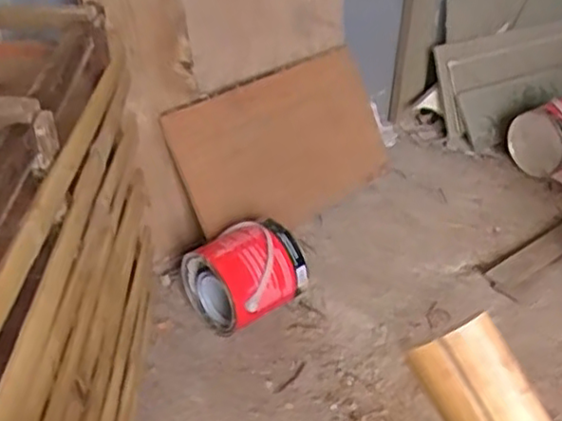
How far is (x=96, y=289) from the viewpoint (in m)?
0.727

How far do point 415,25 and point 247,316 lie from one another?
87.9 cm

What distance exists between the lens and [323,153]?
136.5cm

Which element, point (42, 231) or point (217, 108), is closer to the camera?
point (42, 231)

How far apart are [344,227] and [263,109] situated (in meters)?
0.279

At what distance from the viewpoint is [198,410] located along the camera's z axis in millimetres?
1018

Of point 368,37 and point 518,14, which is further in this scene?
point 518,14

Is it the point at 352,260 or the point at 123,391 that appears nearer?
the point at 123,391

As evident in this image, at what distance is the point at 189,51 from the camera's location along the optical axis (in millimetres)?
1214

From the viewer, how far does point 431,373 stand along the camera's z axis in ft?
1.660

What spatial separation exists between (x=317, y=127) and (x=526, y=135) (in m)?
0.507

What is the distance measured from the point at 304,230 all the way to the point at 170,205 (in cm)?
26.0

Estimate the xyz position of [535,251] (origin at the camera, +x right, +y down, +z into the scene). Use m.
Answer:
(0.498, 0.081, 1.292)

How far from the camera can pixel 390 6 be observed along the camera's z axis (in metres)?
1.562

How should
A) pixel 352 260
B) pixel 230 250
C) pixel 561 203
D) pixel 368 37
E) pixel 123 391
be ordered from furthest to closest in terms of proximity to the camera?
pixel 368 37 > pixel 561 203 > pixel 352 260 > pixel 230 250 > pixel 123 391

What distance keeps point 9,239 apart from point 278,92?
862 millimetres

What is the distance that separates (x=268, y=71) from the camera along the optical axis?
132.4 centimetres

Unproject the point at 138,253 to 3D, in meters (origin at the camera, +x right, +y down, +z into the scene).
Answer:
(-0.202, 0.061, 0.961)

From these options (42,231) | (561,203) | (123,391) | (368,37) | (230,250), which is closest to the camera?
(42,231)

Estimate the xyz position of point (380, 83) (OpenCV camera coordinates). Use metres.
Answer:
(0.246, -0.314, 1.655)

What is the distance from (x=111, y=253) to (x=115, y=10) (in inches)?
17.77

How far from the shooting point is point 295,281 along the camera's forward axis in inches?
44.79

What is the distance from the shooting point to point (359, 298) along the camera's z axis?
3.902 feet
